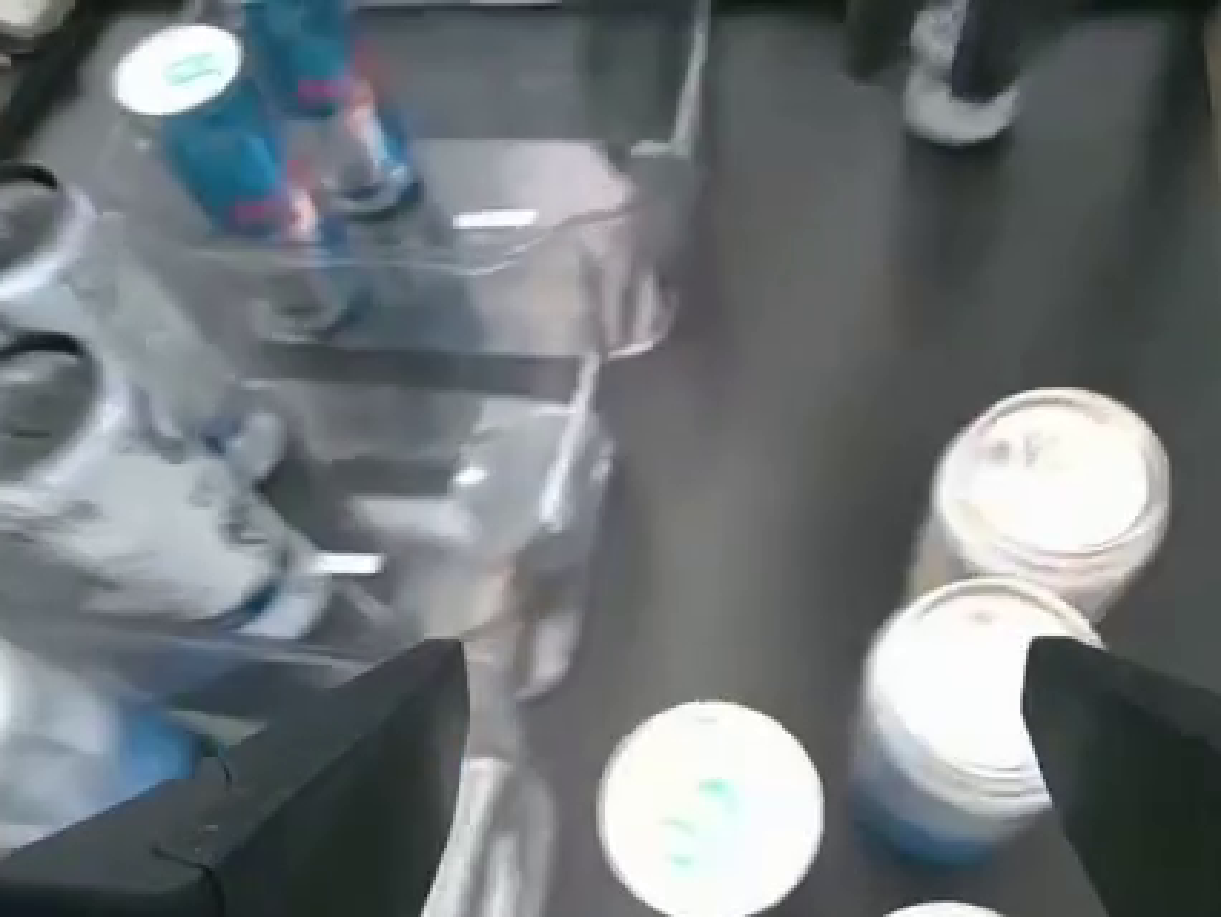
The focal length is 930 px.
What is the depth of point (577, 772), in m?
0.363
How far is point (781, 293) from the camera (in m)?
0.462
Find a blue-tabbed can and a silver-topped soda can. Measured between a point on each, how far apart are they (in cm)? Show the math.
Blue-tabbed can: at (345, 95), depth ≈ 45.3 cm
Silver-topped soda can: at (110, 488), depth ≈ 27.1 cm
Difference in the image plane ≈ 20.0 cm
Depth difference = 45.3 − 27.1 = 18.2 cm
Total distance = √(difference in the image plane² + depth difference²) = √(20.0² + 18.2²) = 27.0 cm
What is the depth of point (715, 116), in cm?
52.6
